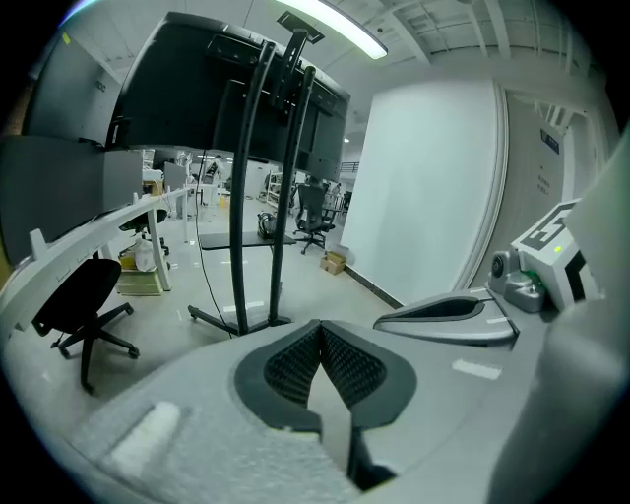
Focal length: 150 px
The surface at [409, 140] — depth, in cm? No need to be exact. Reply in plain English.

By my estimate, the surface at [409, 140] is 108 centimeters from the camera.

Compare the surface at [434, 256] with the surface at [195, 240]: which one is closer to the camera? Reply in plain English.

The surface at [434, 256] and the surface at [195, 240] differ in depth, and the closer of them is the surface at [434, 256].

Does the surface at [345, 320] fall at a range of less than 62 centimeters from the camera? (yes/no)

No.

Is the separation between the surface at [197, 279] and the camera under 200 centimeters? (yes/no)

Yes.

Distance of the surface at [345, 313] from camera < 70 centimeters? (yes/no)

No.

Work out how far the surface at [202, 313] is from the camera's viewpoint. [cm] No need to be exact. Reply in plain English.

From where the picture was taken, the surface at [202, 313] is about 73 centimeters away.

